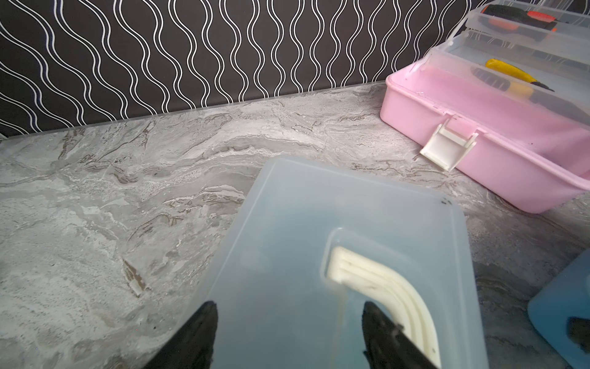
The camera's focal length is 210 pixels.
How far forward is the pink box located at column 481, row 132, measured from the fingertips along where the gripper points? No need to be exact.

20 cm

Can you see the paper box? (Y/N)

N

